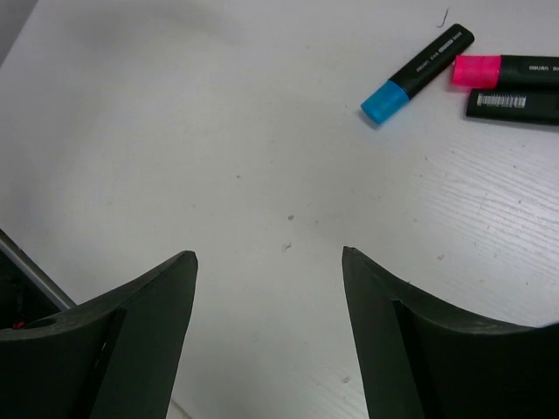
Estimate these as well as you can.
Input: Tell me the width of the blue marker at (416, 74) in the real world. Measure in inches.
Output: Around 0.9 in, I'd say.
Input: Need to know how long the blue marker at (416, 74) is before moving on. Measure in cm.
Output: Approximately 10.5 cm.
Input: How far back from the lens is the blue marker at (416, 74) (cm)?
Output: 28.7 cm, roughly.
